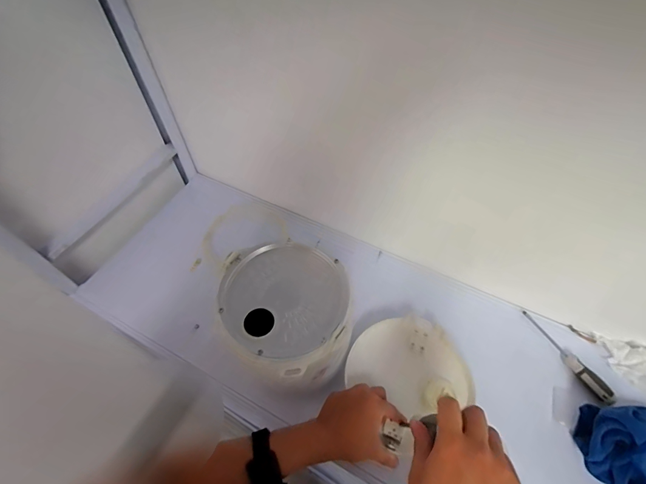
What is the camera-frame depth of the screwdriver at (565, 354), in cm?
63.4
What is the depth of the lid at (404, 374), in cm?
59.0
